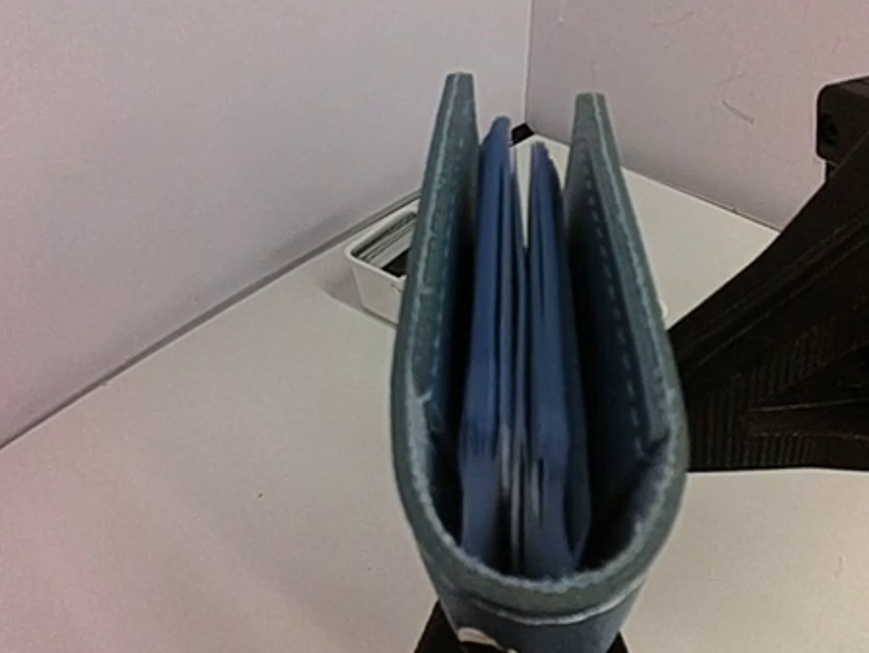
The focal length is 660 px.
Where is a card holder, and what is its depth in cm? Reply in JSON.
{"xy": [535, 611], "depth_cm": 4.4}
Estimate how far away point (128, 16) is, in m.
0.432
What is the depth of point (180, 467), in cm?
43.8
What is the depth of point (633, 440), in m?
0.057
